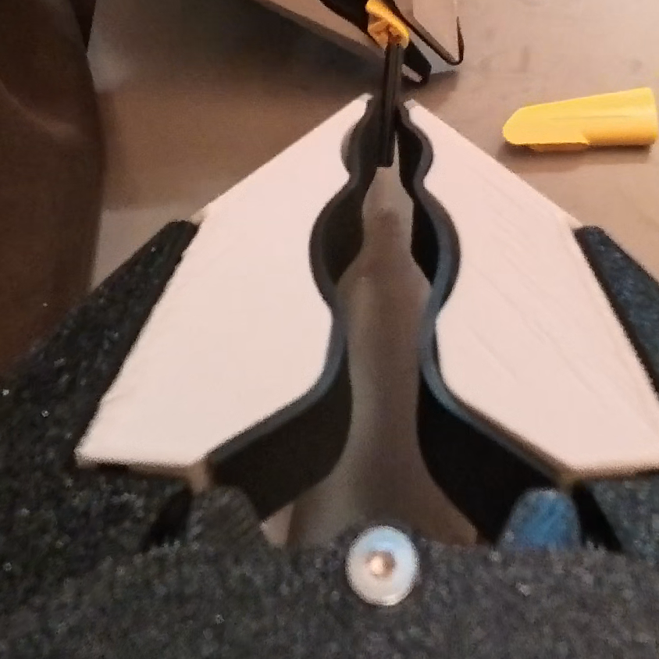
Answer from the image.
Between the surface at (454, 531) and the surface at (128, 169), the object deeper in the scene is the surface at (128, 169).
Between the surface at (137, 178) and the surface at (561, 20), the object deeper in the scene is the surface at (137, 178).
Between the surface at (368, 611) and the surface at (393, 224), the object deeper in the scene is the surface at (393, 224).
